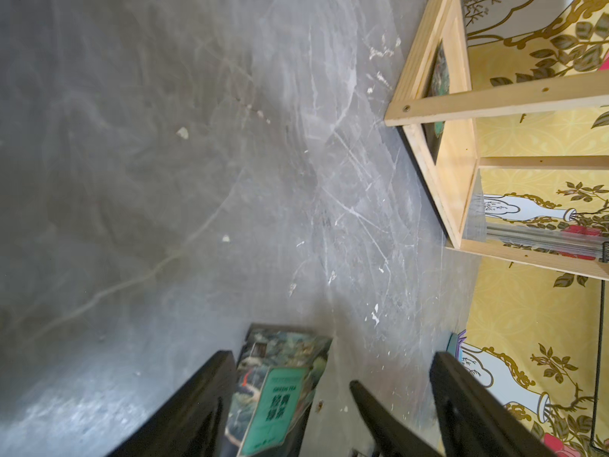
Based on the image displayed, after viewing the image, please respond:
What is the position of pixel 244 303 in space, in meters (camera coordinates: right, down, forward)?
(-0.033, 0.040, 0.151)

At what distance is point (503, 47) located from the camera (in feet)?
1.288

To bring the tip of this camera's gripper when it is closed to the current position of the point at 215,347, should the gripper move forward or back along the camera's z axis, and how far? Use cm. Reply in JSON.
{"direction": "forward", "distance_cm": 4.6}

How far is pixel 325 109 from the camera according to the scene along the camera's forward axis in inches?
6.86

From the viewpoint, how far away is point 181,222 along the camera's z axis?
0.121 metres

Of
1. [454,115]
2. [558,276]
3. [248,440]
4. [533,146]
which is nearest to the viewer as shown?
[248,440]

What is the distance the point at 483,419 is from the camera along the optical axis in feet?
0.201

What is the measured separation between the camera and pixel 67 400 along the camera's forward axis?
0.103 meters

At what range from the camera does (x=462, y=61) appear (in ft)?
0.999

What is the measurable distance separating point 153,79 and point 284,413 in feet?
0.638

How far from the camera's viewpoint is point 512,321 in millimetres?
695

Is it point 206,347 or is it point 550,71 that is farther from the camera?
point 550,71

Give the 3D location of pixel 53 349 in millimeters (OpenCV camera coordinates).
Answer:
(-86, 39, 98)

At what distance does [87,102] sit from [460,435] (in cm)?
15.9

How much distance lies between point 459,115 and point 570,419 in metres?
0.809

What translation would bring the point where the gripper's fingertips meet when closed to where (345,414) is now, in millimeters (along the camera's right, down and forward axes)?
(32, 124, 158)

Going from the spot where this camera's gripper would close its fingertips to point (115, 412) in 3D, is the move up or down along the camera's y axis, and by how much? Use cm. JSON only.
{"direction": "down", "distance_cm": 2.3}

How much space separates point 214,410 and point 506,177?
0.792 m

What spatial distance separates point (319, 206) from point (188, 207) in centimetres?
8.9

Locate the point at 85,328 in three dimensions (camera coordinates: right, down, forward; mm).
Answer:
(-80, 35, 103)

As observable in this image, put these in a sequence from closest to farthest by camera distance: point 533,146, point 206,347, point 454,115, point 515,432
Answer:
1. point 515,432
2. point 206,347
3. point 454,115
4. point 533,146

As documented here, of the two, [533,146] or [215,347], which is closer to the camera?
[215,347]

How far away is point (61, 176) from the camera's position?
9.3 centimetres

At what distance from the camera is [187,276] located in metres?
0.127

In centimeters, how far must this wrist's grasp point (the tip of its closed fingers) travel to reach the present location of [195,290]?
7.3

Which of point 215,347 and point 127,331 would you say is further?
point 215,347

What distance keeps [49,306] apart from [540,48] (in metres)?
0.621
